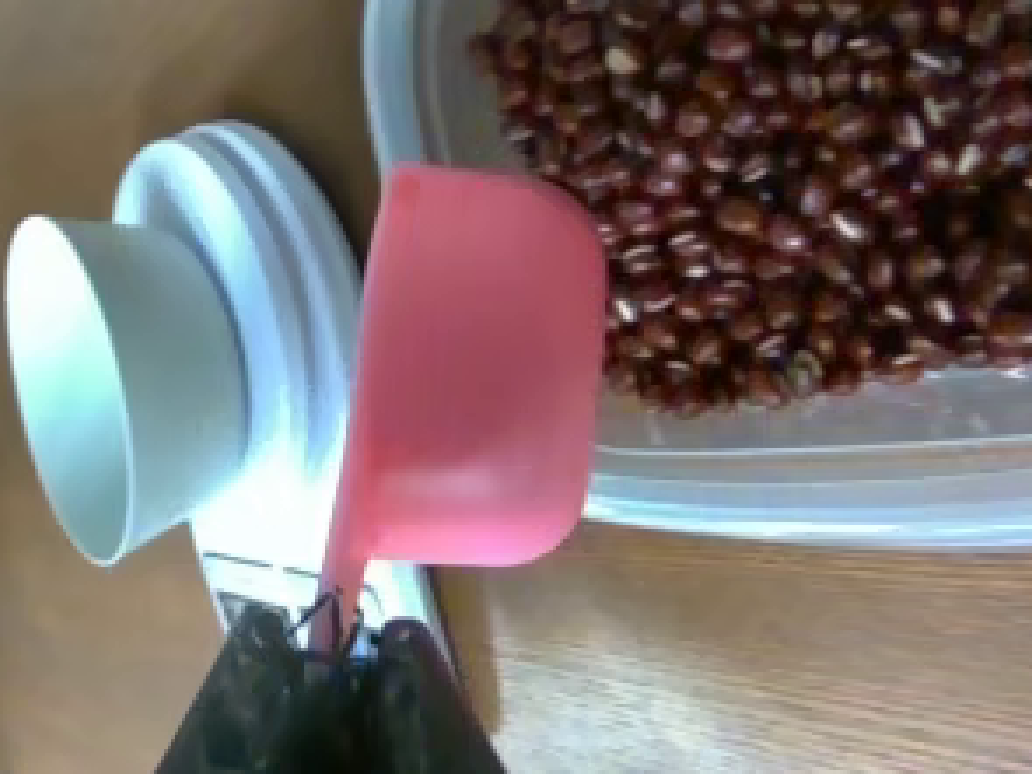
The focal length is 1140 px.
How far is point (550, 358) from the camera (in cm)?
10.9
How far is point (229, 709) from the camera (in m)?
0.07
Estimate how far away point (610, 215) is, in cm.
19.7
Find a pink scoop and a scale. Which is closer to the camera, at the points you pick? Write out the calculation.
Pink scoop: at (484, 274), depth: about 11.0 cm
Scale: at (218, 187), depth: about 36.8 cm
Comparison: 11.0 < 36.8
Closer: pink scoop
